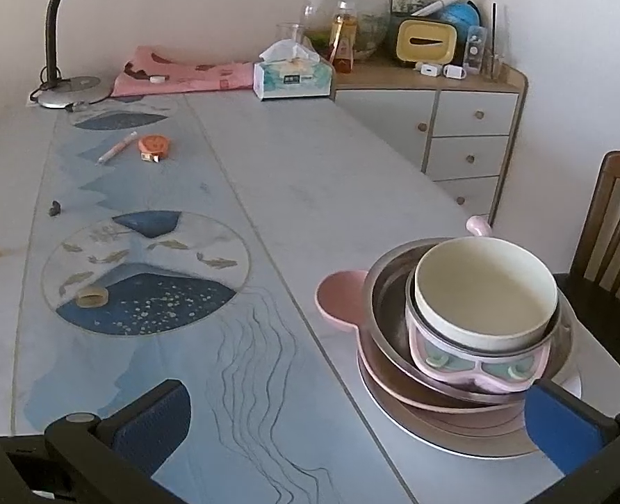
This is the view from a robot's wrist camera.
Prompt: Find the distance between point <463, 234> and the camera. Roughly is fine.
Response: Maybe 678mm.

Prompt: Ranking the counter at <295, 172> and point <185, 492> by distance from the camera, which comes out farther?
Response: The counter at <295, 172> is further away.

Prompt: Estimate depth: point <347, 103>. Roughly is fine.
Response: About 1199mm.

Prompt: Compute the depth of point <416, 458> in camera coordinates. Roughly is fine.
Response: About 378mm.

